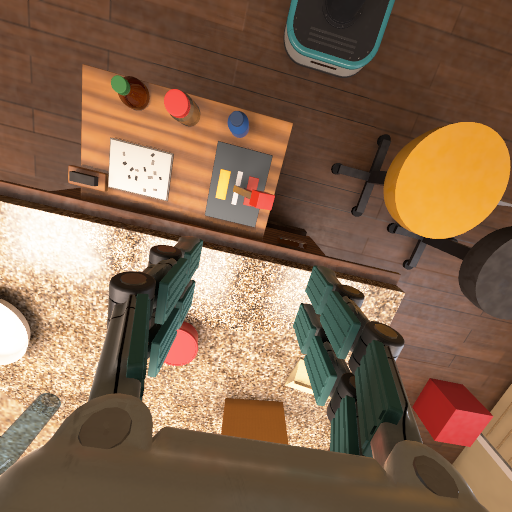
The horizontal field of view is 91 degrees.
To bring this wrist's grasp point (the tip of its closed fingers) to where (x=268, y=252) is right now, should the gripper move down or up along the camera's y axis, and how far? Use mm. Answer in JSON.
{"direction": "up", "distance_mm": 37}

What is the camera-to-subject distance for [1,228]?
0.72 metres

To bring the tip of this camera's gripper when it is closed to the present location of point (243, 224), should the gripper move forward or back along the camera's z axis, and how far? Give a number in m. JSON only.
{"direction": "forward", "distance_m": 0.683}

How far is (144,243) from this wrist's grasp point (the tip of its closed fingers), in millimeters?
679

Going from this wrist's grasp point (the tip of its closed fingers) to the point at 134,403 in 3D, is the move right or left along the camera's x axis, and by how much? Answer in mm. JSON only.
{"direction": "left", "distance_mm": 20}

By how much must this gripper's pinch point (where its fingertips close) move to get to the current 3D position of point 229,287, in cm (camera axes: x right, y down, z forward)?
(-8.1, 7.4, 64.4)

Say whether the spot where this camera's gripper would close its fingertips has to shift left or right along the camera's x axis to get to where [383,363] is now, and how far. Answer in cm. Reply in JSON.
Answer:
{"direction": "right", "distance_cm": 4.4}

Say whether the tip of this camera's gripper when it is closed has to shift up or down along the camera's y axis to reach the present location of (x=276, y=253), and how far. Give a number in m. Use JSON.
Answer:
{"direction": "up", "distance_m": 0.033}

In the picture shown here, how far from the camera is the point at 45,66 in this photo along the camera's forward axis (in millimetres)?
1388

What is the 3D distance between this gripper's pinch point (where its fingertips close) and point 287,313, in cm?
70.6

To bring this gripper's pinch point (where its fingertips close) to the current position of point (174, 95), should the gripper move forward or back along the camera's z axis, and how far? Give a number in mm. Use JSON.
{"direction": "forward", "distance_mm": 449}

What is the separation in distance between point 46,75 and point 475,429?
12.378 ft

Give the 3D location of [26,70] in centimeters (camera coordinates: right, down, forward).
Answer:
(-127.6, -103.1, 139.4)

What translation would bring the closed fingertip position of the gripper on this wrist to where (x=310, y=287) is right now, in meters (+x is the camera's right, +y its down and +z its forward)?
(0.037, -0.005, 0.010)

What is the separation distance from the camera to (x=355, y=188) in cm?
162.8

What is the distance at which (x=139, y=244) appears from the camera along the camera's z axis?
0.74 metres

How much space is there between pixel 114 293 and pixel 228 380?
945 mm

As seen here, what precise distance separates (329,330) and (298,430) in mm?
1118

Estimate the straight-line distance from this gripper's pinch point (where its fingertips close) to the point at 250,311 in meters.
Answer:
0.69

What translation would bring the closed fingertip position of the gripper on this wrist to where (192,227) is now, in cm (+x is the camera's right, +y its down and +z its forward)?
(-19.5, -11.4, 63.4)
